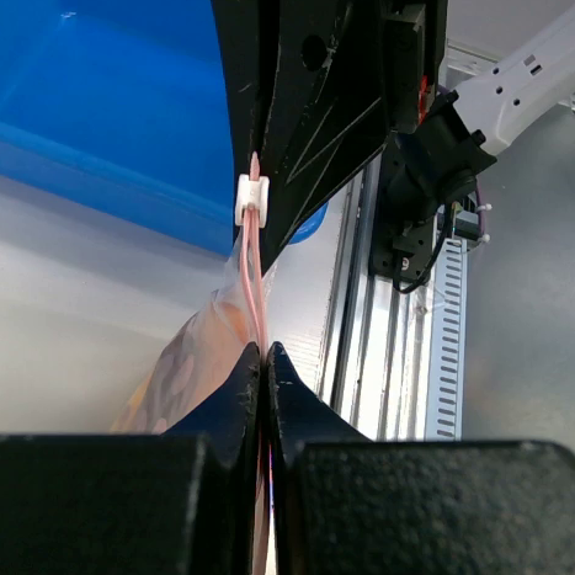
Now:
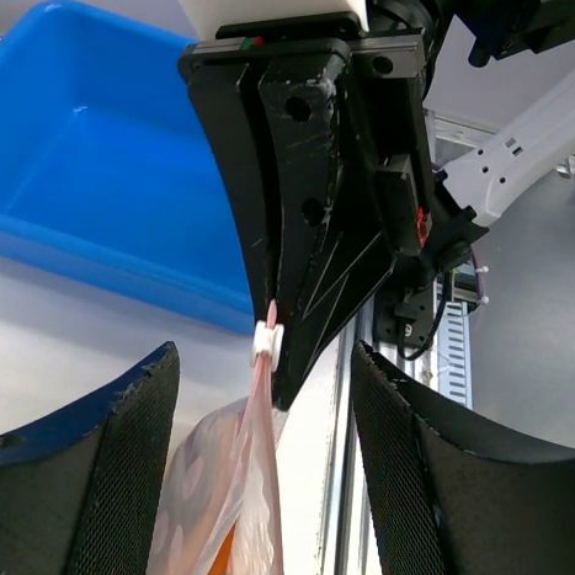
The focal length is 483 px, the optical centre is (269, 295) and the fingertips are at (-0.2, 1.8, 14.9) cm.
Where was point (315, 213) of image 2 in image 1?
[315, 57]
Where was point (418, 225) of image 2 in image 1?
[419, 96]
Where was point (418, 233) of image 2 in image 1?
[417, 105]
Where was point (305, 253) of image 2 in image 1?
[300, 102]
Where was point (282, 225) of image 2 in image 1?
[277, 68]
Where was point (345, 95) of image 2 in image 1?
out of view
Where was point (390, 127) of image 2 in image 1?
out of view
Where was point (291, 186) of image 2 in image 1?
[292, 18]
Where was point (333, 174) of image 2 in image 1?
[341, 8]
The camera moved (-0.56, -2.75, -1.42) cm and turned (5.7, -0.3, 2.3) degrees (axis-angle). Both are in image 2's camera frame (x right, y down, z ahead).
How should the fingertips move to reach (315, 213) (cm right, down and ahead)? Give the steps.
Match in image 1: (315, 57)
Lens distortion: small
Without the rotation = (315, 57) rotated by (-5.7, 0.3, -2.3) degrees = (307, 112)
Parallax in y = 112 - 213 = -101 px
Pixels from centre = 112 - 295 = -183 px
Depth = (focal length * move down - pixels from centre * move ahead) / parallax = (483 * (-2.75) - (-183) * (-1.42)) / (-101) = (-1328.25 - 259.86) / (-101) = -1588.11 / (-101) = 15.7 cm
Right of the camera = (x - centre x) * depth / focal length = (315 - 269) * 15.7 / 483 = 1.5 cm
Down from the camera = (y - centre y) * depth / focal length = (213 - 295) * 15.7 / 483 = -2.7 cm
From the fingertips = (right, down, depth) - fingertips = (1.5, -2.7, 15.7) - (-0.2, 1.8, 14.9) = (1.7, -4.5, 0.8) cm
If I closed now, would that point be between the fingertips? no
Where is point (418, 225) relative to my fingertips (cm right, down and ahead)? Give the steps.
Match in image 1: (419, 96)
Lens distortion: small
Without the rotation = (419, 96) rotated by (-5.7, 0.3, -2.3) degrees = (410, 144)
Parallax in y = 144 - 225 = -81 px
Pixels from centre = 144 - 295 = -151 px
Depth = (focal length * move down - pixels from centre * move ahead) / parallax = (483 * (-2.75) - (-151) * (-1.42)) / (-81) = (-1328.25 - 214.42) / (-81) = -1542.67 / (-81) = 19.0 cm
Right of the camera = (x - centre x) * depth / focal length = (418 - 269) * 19.0 / 483 = 5.9 cm
Down from the camera = (y - centre y) * depth / focal length = (225 - 295) * 19.0 / 483 = -2.8 cm
From the fingertips = (right, down, depth) - fingertips = (5.9, -2.8, 19.0) - (-0.2, 1.8, 14.9) = (6.1, -4.6, 4.1) cm
If I closed now, would that point be between the fingertips? no
